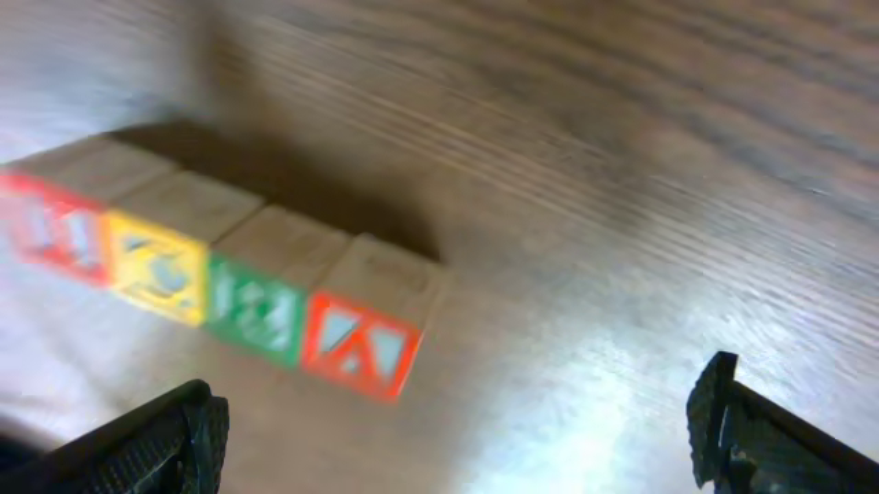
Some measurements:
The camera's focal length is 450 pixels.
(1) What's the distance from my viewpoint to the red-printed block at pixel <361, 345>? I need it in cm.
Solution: 11.8 centimeters
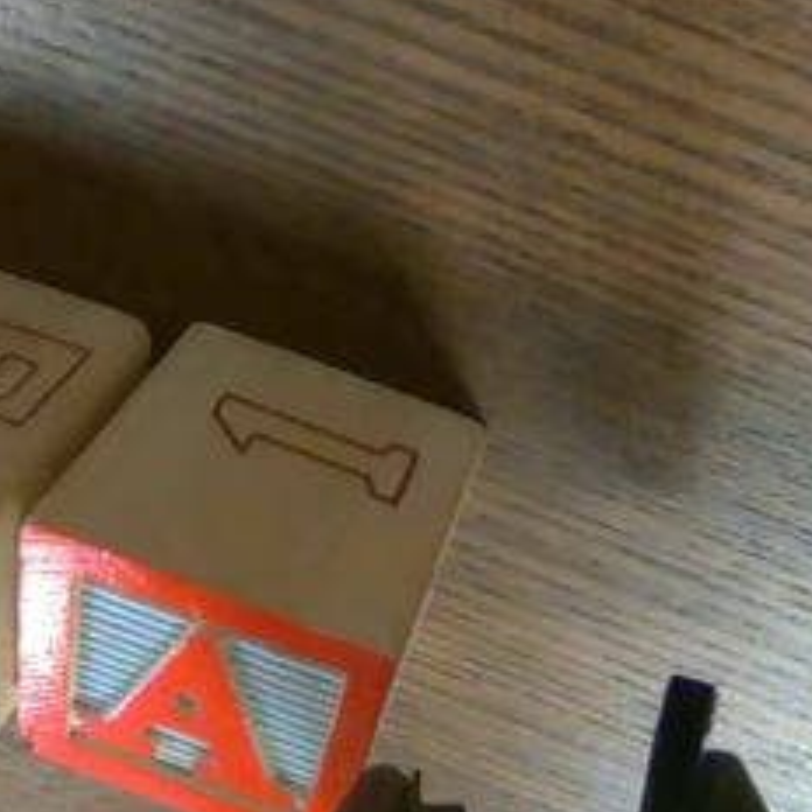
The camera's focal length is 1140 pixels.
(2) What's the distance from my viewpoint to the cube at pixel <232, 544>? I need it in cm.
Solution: 8.8 centimeters
